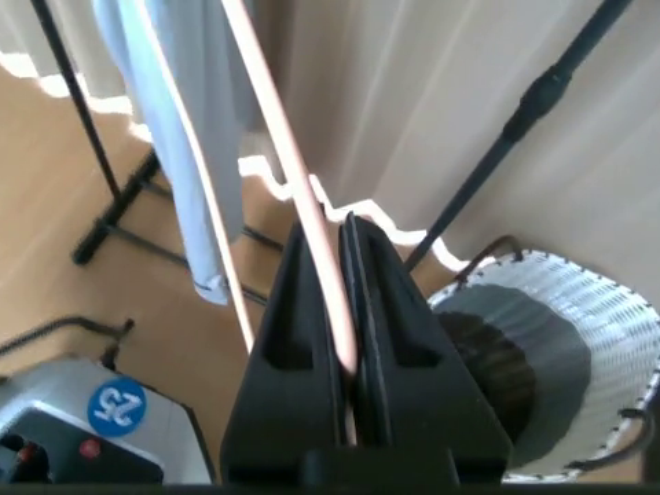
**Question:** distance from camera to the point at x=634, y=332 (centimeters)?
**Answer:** Close to 80.1cm.

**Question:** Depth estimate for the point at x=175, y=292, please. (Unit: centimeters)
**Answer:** About 115.3cm from the camera.

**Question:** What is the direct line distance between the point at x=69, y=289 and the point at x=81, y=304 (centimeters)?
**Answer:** Just about 5.5cm.

